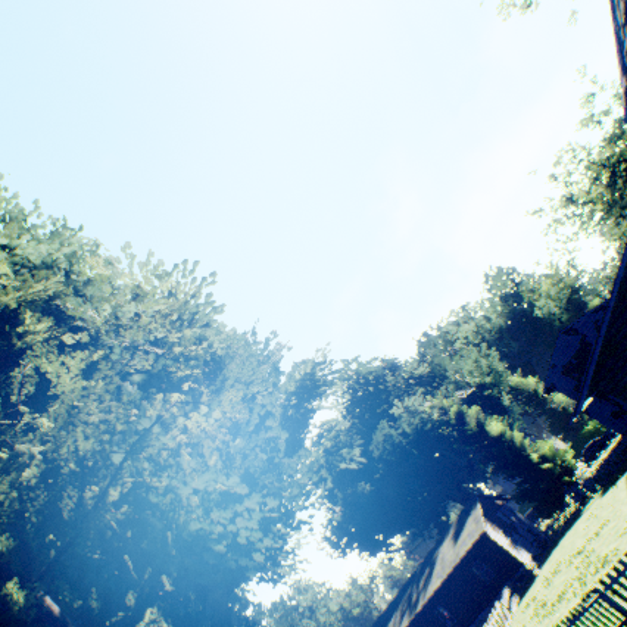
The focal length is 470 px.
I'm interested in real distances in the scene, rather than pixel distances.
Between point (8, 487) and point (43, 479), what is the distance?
0.74 m

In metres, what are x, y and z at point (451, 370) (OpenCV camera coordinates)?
(17.15, 7.74, 61.69)

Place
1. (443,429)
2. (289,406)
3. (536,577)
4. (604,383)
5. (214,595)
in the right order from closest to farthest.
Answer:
(604,383)
(214,595)
(536,577)
(289,406)
(443,429)

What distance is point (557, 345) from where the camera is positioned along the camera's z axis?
50.2 metres

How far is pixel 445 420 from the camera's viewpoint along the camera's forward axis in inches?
1838

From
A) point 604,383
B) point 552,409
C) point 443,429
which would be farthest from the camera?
point 552,409

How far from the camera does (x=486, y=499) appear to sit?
42.5 m

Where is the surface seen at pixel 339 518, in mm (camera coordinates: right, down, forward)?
(2865, 23905, 52141)

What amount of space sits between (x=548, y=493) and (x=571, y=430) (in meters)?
40.9

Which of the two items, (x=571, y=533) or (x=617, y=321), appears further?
(x=571, y=533)

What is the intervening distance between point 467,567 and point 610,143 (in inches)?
1727

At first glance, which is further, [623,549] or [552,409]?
[552,409]

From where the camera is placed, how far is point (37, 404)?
676 inches

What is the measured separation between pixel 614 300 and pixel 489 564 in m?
25.1

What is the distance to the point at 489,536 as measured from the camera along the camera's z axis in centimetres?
3527

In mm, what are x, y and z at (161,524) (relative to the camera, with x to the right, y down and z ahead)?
(-5441, 7568, 15434)

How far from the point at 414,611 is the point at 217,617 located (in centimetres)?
1903

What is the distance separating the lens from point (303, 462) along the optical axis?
40923mm

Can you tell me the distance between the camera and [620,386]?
19.1 metres

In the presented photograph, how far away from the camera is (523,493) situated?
42534 millimetres

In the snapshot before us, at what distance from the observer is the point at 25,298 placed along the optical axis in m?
11.5

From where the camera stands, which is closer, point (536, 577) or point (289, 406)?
point (536, 577)

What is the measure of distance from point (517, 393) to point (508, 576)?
51.1m
